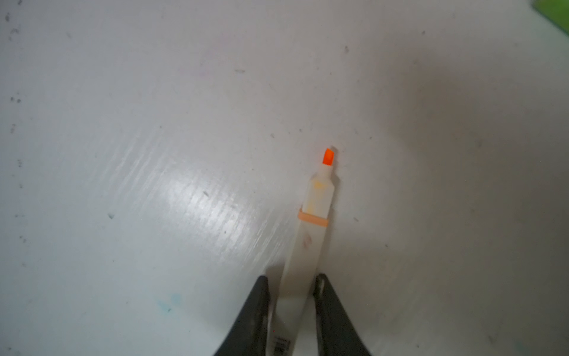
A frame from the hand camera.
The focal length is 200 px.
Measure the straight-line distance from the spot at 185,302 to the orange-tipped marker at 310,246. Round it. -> 7 cm.
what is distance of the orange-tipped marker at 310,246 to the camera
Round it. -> 9 cm.
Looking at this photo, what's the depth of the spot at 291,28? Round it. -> 9 cm.
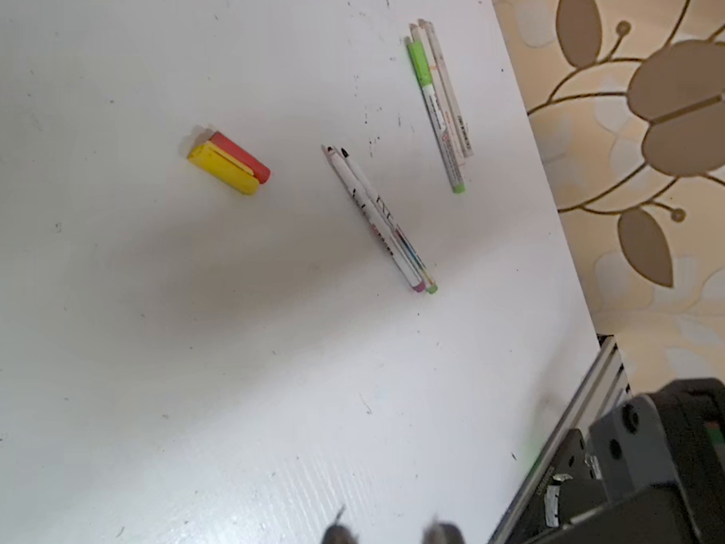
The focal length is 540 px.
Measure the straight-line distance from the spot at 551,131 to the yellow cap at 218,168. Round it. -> 56 cm.
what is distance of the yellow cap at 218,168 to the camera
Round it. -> 32 cm.
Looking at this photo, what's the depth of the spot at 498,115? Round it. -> 61 cm.
